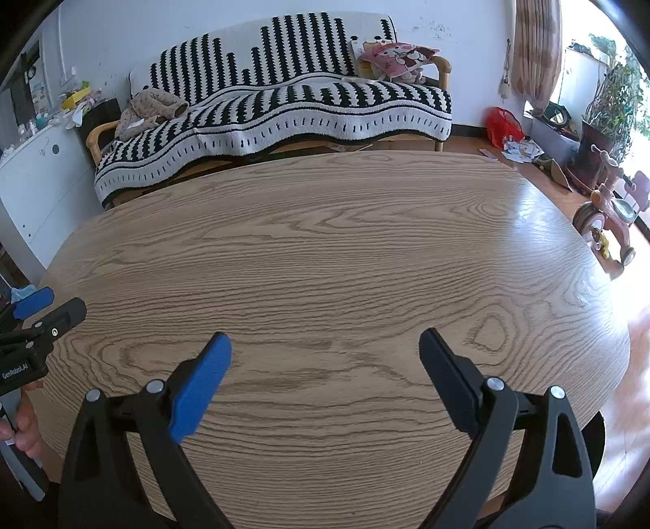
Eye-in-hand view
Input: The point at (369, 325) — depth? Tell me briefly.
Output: Approximately 21.5 cm.
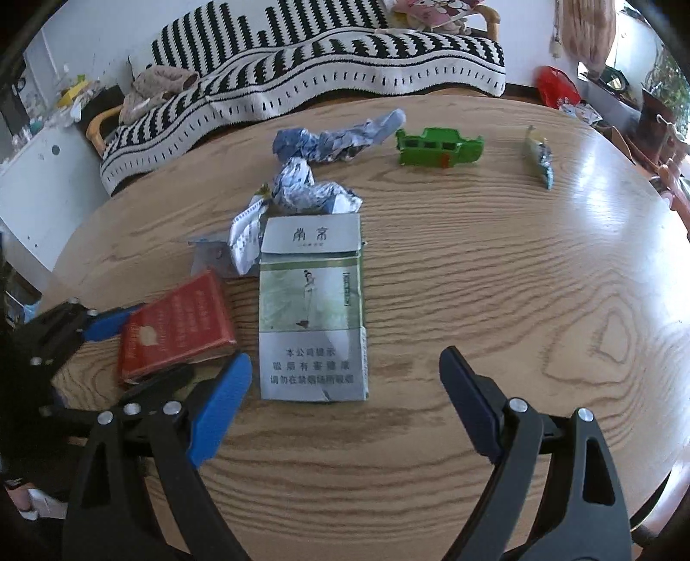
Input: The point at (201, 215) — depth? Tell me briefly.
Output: Approximately 23.8 cm.
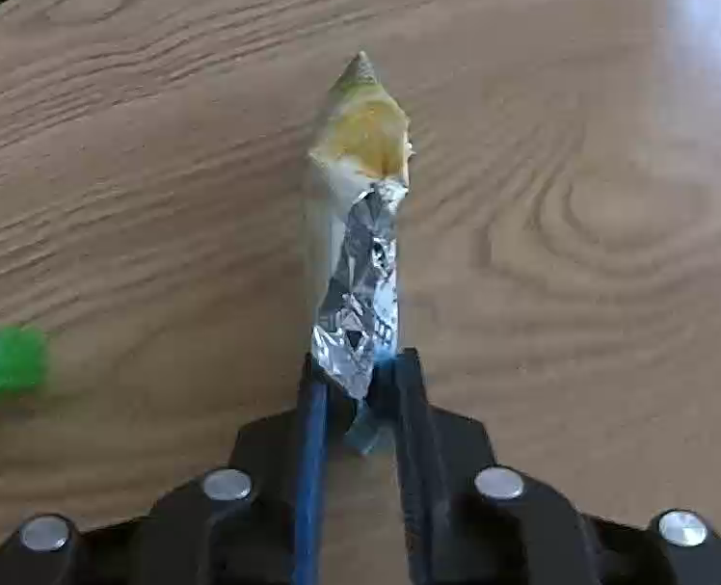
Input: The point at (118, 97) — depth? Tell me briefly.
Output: Approximately 18.0 cm.
